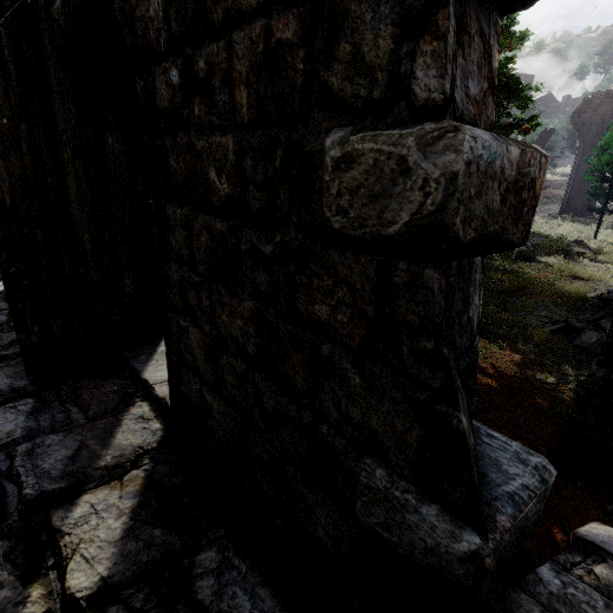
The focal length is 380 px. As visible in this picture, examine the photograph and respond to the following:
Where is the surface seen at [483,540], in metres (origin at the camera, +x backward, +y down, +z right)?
(-1.39, 0.86, 0.65)

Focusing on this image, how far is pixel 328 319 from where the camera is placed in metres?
1.81

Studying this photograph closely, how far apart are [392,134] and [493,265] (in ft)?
61.6

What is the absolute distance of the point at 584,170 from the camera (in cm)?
3244

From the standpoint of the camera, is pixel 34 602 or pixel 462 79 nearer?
pixel 462 79

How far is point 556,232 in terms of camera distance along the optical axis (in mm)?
26202

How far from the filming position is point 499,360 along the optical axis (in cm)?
932

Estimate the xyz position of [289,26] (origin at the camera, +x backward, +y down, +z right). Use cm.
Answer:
(-165, -120, -7)

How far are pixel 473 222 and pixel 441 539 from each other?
4.05 ft

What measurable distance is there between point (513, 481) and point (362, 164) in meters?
1.51

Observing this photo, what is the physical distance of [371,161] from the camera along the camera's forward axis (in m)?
1.42

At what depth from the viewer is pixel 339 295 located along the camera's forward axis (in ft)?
5.66

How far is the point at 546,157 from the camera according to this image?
5.23ft

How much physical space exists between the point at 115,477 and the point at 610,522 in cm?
645

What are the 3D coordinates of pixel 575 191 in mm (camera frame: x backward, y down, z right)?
(-33134, -9791, 23100)

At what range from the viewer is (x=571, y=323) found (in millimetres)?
11366

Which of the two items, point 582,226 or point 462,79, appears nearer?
point 462,79

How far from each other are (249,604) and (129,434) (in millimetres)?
2036

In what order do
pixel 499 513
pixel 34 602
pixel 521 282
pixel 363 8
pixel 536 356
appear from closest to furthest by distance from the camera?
pixel 363 8, pixel 499 513, pixel 34 602, pixel 536 356, pixel 521 282

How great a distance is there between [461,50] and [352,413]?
4.94 ft

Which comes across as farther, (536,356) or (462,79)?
(536,356)

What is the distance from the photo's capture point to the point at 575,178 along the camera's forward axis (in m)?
33.0

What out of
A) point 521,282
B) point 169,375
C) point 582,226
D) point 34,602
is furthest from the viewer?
point 582,226
